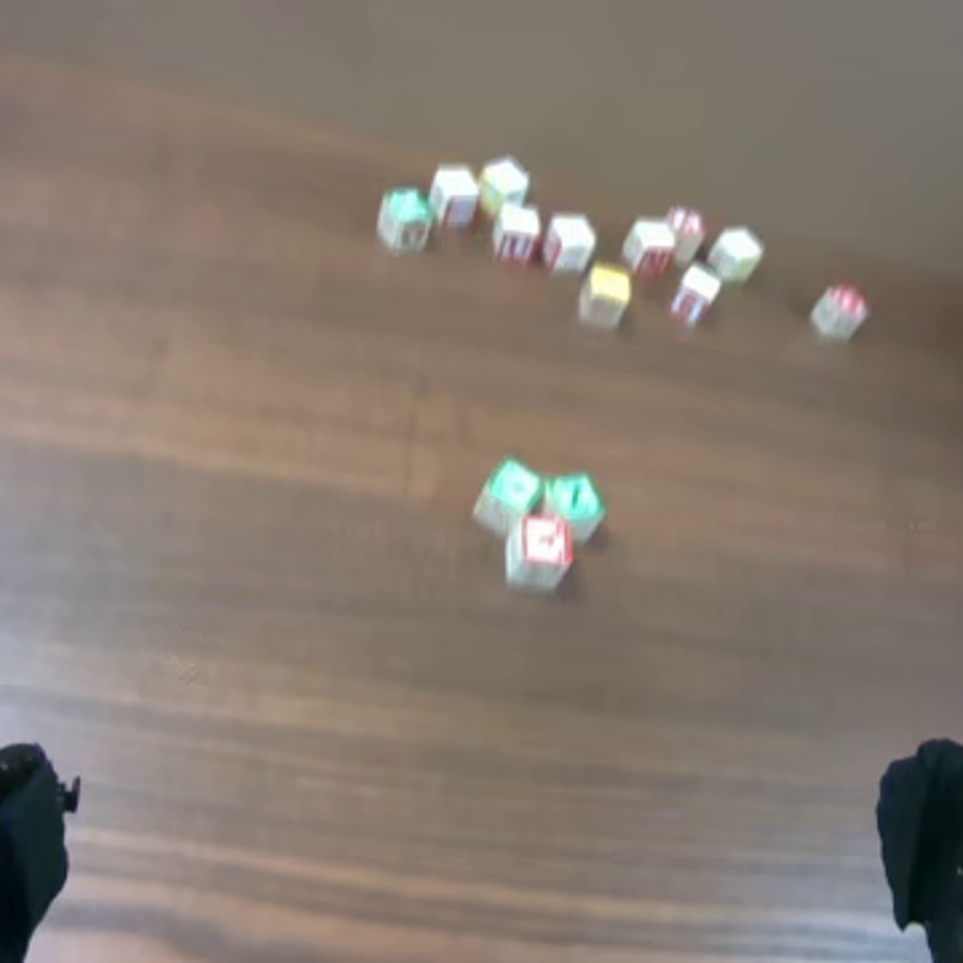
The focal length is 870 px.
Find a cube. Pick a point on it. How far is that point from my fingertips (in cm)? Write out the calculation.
Where the fingertips would meet: at (474, 792), depth ≈ 9.5 cm
Cube: at (539, 544), depth ≈ 50.5 cm
Ahead = object depth − fingertip depth = 50.5 − 9.5 = 41.0 cm
Right of the fingertips ≈ 3.3 cm
Down from the fingertips ≈ 0.1 cm
Total distance = √(ahead² + right² + down²) = √(41.0² + 3.3² + 0.1²) = 41.1 cm
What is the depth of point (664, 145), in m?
0.775
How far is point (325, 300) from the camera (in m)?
0.622
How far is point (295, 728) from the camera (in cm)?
43.5
